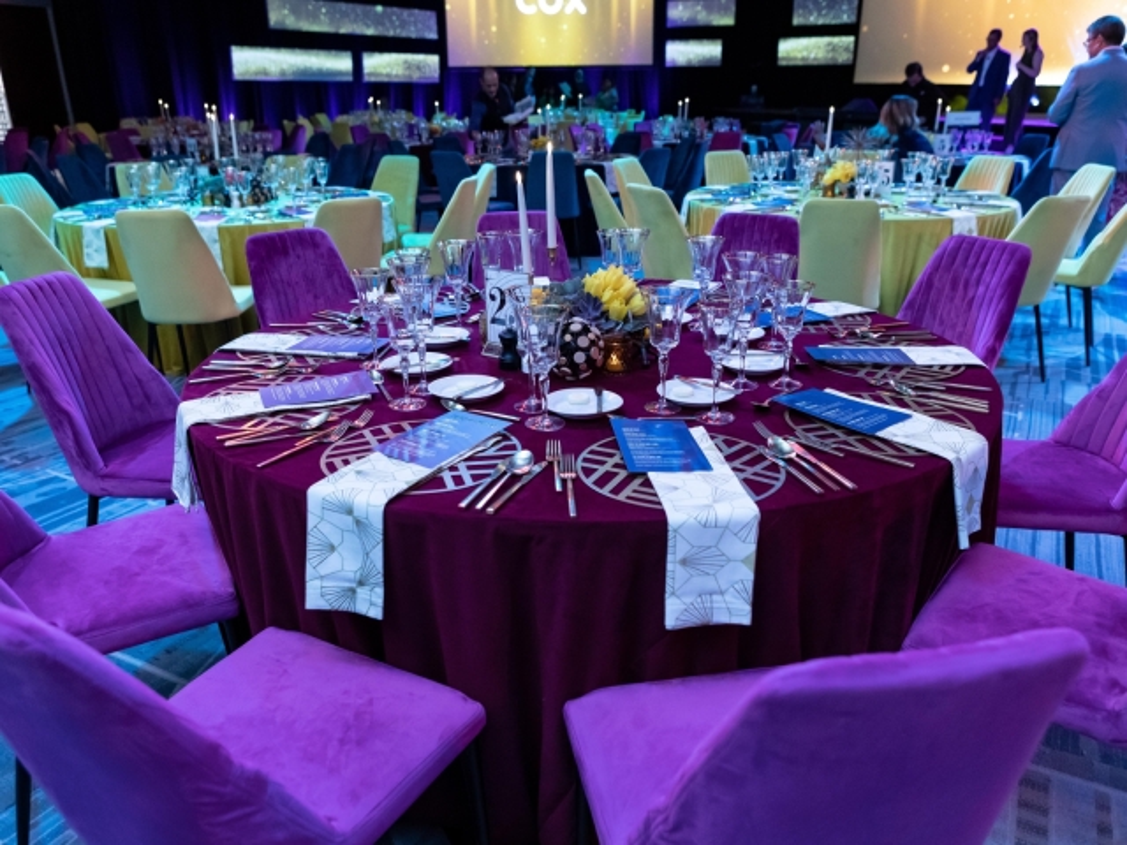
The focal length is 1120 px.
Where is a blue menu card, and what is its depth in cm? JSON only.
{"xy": [842, 411], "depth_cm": 222.0}
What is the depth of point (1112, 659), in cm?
204.4
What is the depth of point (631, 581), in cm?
189.5
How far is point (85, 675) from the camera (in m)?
1.41
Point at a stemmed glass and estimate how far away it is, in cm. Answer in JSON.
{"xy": [664, 335], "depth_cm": 221.0}
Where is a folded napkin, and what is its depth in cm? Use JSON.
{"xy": [708, 543], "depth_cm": 185.9}
